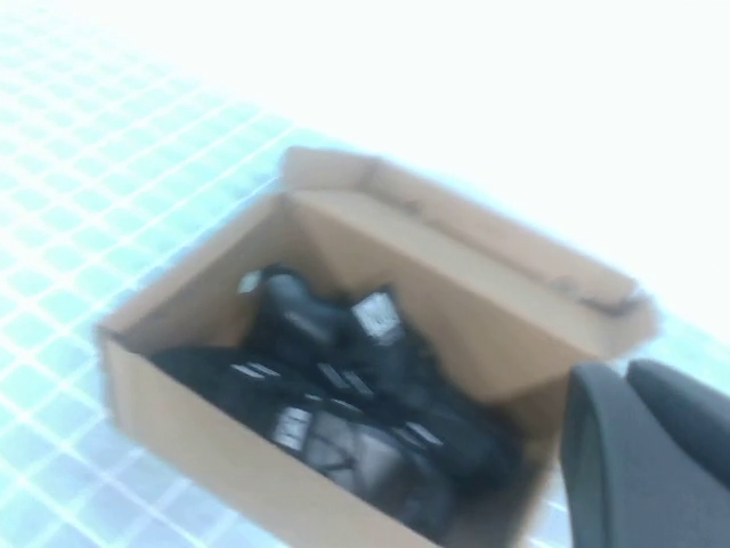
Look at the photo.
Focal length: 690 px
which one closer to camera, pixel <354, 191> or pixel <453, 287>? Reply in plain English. Pixel <453, 287> is closer.
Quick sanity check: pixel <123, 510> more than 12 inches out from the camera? yep
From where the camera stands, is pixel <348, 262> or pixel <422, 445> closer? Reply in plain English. Closer: pixel <422, 445>
